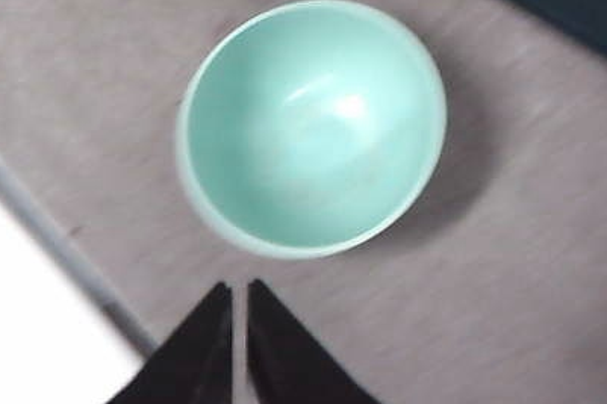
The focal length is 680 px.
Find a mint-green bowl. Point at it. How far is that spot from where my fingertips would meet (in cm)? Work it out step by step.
Where the fingertips would meet: pixel (241, 304), depth ≈ 12.3 cm
Mint-green bowl: pixel (312, 118), depth ≈ 36.5 cm
Forward = object depth - fingertip depth = 36.5 - 12.3 = 24.2 cm
Right of the fingertips ≈ 4.0 cm
Down from the fingertips ≈ -4.1 cm
Distance = √(forward² + right² + down²) = √(24.2² + 4.0² + (-4.1)²) = 24.9 cm
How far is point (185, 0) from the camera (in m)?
0.42
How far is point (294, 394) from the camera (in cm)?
8.3
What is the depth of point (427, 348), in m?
0.32
